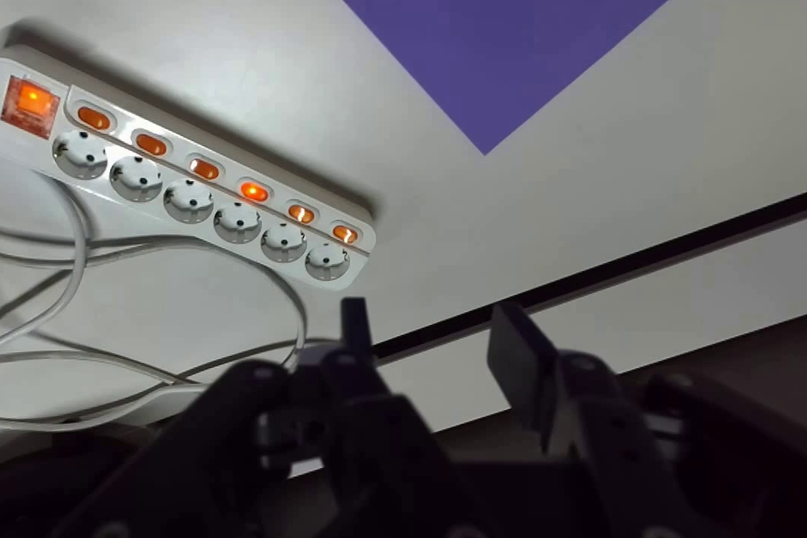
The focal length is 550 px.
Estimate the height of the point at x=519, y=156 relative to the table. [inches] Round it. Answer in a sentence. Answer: Its height is 0 inches.
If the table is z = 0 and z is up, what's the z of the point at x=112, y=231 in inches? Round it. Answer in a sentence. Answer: It's 0 inches up.
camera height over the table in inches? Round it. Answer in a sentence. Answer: The camera is at 17 inches.
